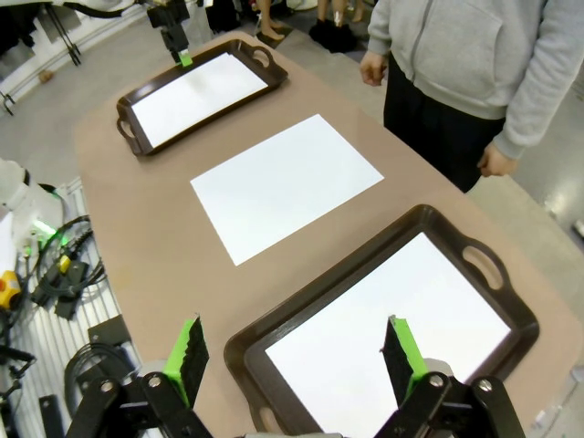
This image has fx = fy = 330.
From one end to the other, the white sheet at [295, 177] is roughly 290 mm.
Relative to the camera, the white sheet at [295, 177] sits at a depth of 581 mm.
